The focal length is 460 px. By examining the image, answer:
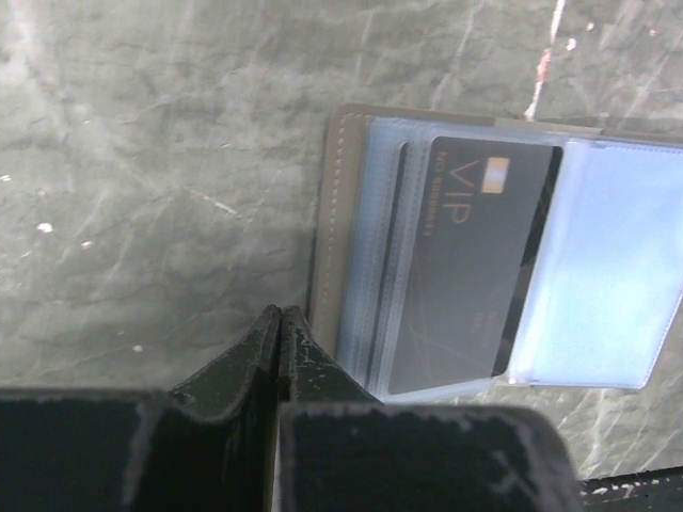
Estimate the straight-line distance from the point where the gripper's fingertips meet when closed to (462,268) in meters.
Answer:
0.061

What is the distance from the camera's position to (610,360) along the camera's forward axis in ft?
0.641

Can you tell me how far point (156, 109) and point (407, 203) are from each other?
0.251 feet

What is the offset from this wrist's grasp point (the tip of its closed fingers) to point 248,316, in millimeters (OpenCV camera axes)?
(-11, 1, -1)

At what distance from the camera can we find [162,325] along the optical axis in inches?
5.41

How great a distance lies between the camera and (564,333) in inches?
7.28

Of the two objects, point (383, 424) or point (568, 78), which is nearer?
point (383, 424)

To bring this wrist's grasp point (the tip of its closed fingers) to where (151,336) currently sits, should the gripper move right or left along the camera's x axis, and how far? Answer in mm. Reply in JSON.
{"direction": "left", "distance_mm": 40}

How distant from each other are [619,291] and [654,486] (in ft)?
0.549

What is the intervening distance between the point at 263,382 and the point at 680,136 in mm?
200

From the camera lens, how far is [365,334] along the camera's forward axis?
154mm

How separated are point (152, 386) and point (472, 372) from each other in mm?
114

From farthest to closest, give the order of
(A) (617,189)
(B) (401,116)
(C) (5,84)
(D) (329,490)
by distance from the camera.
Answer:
(A) (617,189)
(B) (401,116)
(C) (5,84)
(D) (329,490)

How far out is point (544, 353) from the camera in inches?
7.35

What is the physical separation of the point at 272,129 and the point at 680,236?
0.154m

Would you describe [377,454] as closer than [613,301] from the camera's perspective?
Yes

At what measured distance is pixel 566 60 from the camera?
164mm

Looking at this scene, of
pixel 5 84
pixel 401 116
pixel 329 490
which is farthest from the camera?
pixel 401 116

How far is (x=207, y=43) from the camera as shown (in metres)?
0.119

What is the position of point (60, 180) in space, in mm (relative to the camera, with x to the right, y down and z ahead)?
(-74, -20, 115)

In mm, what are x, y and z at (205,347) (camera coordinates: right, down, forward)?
(-44, 29, 145)

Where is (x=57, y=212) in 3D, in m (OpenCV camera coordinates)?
(-0.076, -0.012, 0.117)

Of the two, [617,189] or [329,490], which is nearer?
[329,490]

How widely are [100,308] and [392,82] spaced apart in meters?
0.110

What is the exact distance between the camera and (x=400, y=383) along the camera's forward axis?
0.162 m

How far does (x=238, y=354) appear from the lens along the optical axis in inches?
3.84

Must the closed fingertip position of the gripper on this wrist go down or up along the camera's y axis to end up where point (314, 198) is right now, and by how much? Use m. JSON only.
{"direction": "up", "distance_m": 0.036}
